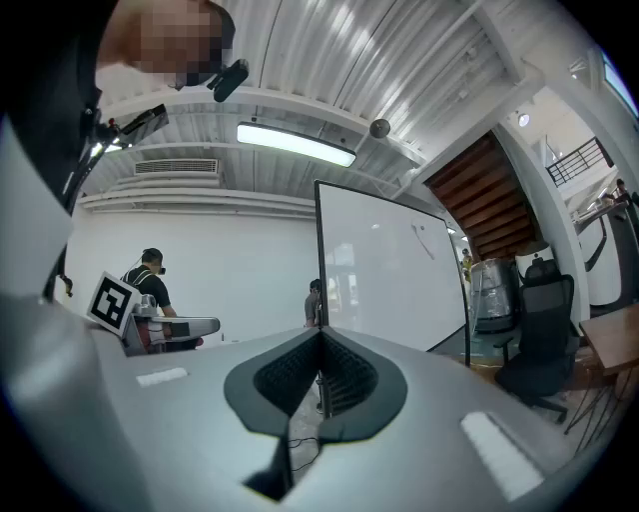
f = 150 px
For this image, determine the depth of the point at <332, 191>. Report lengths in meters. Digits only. 0.690
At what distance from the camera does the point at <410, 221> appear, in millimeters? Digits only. 864
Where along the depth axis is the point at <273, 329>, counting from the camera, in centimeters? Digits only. 200.7
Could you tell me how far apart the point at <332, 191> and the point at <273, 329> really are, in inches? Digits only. 81.4
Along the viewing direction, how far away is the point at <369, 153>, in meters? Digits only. 1.700
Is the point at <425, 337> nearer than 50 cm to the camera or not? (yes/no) no
